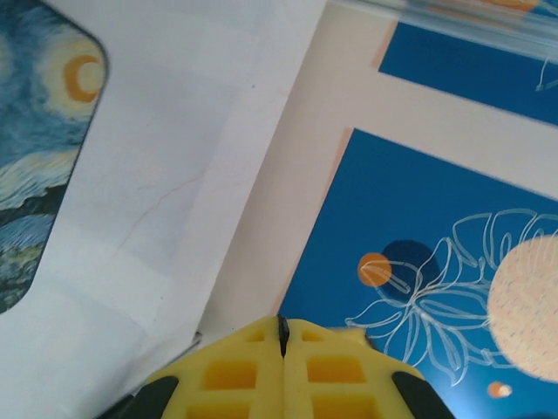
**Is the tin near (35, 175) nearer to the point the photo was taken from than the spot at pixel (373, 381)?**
no

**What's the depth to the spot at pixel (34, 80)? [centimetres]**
12.4 centimeters

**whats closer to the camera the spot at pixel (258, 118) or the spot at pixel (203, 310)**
the spot at pixel (258, 118)

